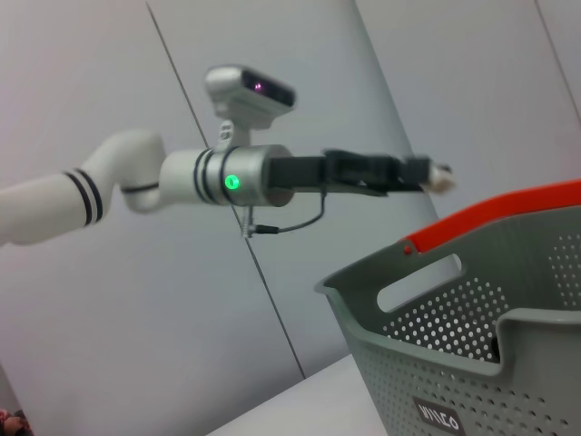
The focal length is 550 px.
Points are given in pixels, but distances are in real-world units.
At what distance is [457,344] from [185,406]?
0.466 meters

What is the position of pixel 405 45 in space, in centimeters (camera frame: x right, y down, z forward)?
(16.5, -26.5, 83.8)

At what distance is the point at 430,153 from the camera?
0.901 m

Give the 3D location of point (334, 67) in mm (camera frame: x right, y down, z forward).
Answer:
(66, -265, 952)

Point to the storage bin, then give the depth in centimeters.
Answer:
[472,310], 60.6 centimeters

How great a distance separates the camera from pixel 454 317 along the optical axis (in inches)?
23.65

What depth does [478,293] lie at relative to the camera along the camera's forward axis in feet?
1.992

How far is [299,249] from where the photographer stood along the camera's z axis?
932 mm

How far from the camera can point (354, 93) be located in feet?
3.159

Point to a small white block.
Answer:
(442, 177)

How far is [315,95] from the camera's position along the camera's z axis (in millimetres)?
942

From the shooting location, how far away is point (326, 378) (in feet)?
2.719

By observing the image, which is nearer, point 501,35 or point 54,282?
point 501,35

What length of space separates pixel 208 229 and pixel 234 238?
0.149 feet

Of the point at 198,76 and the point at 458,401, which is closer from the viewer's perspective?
the point at 458,401

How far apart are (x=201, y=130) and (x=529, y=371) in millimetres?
699

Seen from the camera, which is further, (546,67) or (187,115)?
(187,115)

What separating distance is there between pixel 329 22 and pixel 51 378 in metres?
0.718

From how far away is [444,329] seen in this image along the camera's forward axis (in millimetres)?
597
